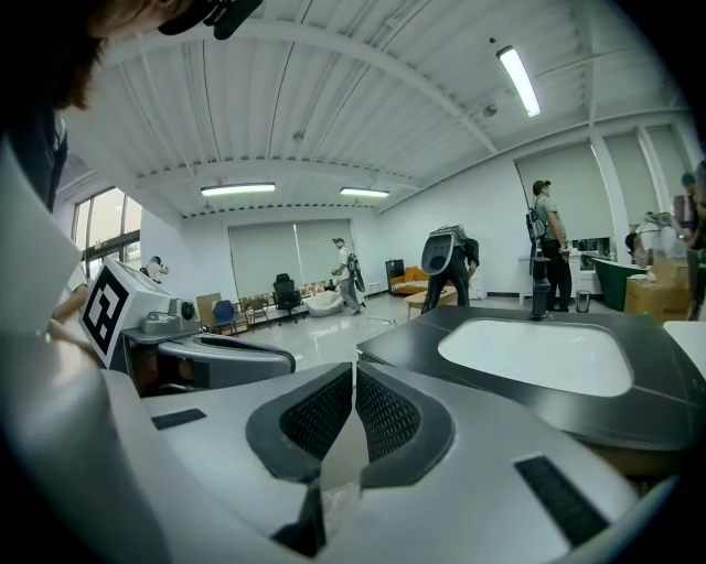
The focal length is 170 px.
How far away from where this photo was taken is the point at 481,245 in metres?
2.82

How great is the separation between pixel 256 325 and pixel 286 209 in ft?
9.94

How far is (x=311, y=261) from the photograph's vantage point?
4513 millimetres

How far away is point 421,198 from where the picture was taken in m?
3.74

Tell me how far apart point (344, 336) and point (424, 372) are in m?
2.39

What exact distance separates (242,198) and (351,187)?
2.37 metres

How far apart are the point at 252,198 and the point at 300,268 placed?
209.1 cm

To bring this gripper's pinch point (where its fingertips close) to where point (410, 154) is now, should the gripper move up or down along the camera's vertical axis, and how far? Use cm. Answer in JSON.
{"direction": "up", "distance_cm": 238.2}

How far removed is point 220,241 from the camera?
3363 mm

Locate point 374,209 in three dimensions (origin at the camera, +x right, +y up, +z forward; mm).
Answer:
(706, 2358, 5169)

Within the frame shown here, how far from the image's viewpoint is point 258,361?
0.352 ft

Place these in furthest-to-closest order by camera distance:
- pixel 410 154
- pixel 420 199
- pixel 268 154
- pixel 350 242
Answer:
1. pixel 350 242
2. pixel 420 199
3. pixel 410 154
4. pixel 268 154

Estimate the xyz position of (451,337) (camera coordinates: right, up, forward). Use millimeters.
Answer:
(283, -159, 424)

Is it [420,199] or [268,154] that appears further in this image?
[420,199]

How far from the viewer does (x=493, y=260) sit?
2676 mm

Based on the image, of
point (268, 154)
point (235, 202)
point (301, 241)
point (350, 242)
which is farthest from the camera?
point (350, 242)

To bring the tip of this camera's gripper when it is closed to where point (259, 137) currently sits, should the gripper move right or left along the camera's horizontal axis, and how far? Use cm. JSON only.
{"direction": "left", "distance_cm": 119.0}

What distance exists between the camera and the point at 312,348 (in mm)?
2320

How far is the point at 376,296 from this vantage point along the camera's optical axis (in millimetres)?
4745

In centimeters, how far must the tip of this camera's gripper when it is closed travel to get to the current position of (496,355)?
39.2

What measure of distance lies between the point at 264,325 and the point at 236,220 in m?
2.66

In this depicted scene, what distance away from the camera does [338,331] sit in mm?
2856

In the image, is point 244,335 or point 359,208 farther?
point 359,208

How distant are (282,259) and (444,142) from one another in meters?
4.33

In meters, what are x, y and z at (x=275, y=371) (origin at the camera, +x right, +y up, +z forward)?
(-0.060, -0.070, 0.114)

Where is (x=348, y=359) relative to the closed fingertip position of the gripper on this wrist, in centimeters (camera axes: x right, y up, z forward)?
(-5.1, -88.7, 180.2)

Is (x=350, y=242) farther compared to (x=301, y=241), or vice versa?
(x=350, y=242)
